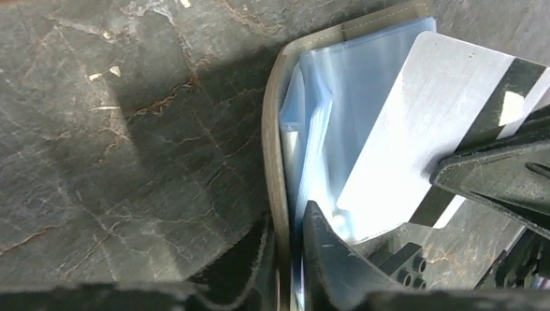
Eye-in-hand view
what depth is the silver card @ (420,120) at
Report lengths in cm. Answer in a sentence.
The picture puts the silver card @ (420,120) at a depth of 15.3 centimeters.

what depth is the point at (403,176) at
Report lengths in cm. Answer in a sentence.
The picture puts the point at (403,176) at a depth of 16.9 centimeters.

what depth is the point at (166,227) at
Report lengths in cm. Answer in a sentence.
The picture puts the point at (166,227) at a depth of 14.3 centimeters.

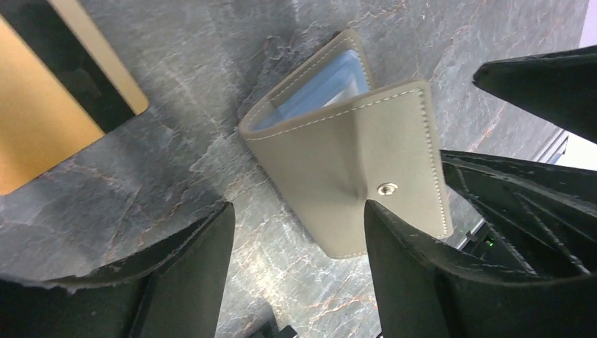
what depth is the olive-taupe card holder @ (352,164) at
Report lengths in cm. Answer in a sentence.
The picture puts the olive-taupe card holder @ (352,164) at a depth of 13.7 centimeters.

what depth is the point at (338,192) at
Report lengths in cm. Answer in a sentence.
The picture puts the point at (338,192) at a depth of 15.0 centimeters.

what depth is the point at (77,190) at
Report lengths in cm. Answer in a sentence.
The picture puts the point at (77,190) at a depth of 11.1 centimeters.

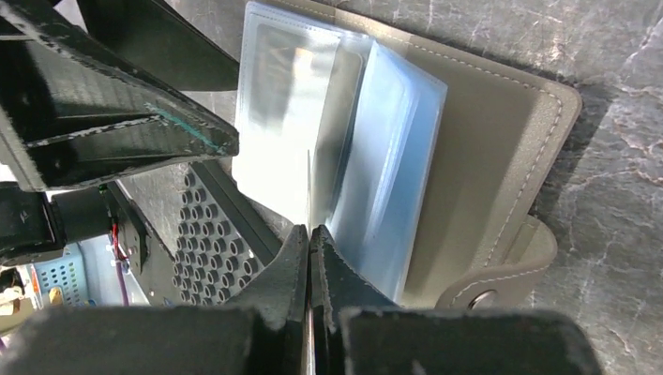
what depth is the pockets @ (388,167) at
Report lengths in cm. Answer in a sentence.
The picture puts the pockets @ (388,167) at a depth of 13.6 centimeters.

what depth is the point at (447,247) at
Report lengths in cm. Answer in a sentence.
The picture puts the point at (447,247) at a depth of 15.0 centimeters.

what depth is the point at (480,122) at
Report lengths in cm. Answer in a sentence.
The picture puts the point at (480,122) at a depth of 13.2 centimeters.

